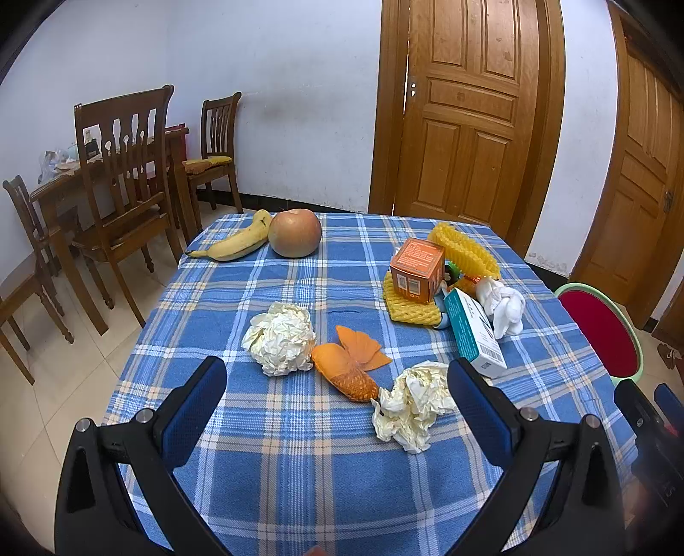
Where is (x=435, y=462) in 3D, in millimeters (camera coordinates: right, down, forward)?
(71, 131, 150)

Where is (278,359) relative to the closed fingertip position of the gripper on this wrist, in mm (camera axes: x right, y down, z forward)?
(-45, 22, 57)

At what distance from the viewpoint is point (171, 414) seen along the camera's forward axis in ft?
0.20

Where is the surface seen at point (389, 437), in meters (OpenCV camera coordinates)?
(0.034, 0.104, 0.154)

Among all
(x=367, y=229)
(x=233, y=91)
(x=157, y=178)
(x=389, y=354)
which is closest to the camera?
(x=389, y=354)

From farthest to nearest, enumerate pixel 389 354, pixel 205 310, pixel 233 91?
pixel 233 91
pixel 205 310
pixel 389 354

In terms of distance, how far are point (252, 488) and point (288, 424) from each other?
5.9cm

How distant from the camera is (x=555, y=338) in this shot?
24.4 centimetres

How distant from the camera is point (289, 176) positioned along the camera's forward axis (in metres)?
1.64

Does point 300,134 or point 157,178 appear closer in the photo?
point 157,178

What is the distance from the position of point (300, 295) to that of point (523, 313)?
0.29m

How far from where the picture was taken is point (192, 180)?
1.31m

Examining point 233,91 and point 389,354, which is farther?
point 233,91

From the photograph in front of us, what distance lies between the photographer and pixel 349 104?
1.21m

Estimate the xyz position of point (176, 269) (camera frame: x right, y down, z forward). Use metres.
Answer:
(-0.925, -0.080, 1.292)

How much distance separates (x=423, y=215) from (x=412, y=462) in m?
1.67

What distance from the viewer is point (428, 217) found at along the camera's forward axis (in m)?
1.63

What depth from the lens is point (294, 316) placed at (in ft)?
0.70

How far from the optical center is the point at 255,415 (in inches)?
7.01

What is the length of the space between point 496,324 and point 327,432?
18.7 cm

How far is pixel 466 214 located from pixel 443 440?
1.61m

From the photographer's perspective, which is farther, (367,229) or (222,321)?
(367,229)

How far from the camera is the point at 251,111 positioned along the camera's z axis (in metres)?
1.44

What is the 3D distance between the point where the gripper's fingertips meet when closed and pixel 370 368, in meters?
0.10

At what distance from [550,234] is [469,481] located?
1495 mm

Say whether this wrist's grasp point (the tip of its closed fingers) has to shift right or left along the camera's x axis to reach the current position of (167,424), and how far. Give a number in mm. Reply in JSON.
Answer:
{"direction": "left", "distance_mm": 51}

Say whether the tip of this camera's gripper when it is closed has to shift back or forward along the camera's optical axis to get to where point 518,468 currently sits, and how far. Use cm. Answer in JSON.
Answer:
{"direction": "back", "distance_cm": 8.9}
